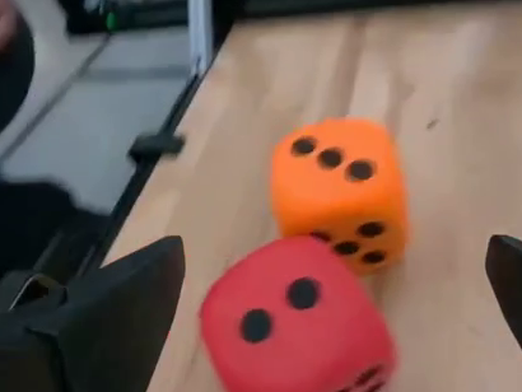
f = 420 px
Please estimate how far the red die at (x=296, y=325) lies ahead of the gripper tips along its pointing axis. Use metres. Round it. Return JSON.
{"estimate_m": 0.06}
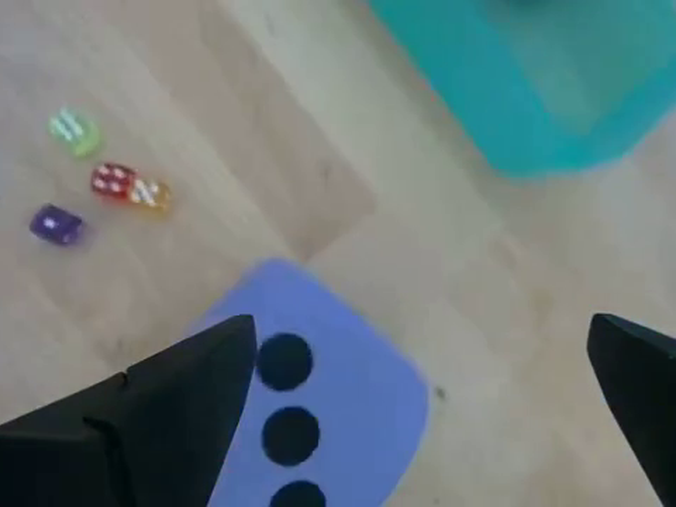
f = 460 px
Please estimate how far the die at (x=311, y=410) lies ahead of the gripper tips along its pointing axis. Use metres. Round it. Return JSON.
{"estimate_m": 0.02}
